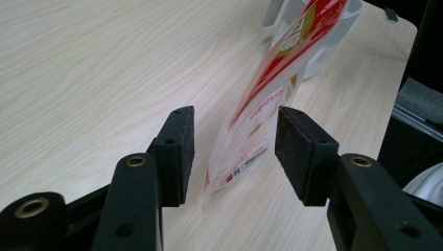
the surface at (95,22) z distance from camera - 33.3cm.
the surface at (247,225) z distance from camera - 21.4cm.
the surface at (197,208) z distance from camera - 21.5cm.
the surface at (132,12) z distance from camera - 35.8cm.
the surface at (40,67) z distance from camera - 27.5cm.
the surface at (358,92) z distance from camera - 33.6cm.
